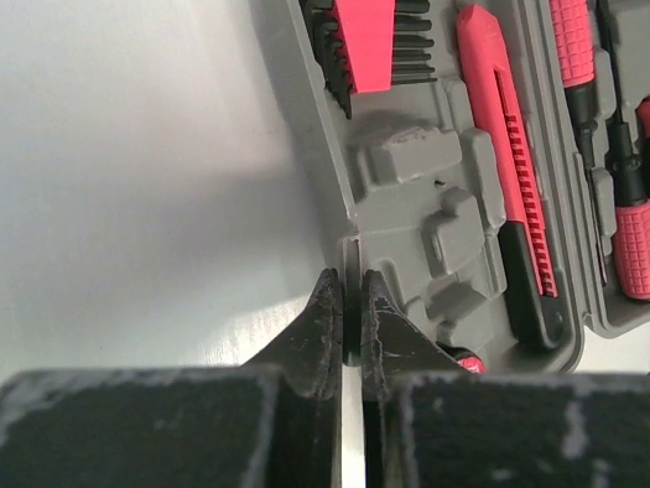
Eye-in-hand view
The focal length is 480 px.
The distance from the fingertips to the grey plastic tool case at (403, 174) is 4 centimeters.
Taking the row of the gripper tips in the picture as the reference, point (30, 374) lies below it.
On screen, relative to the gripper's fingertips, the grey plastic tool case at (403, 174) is higher.
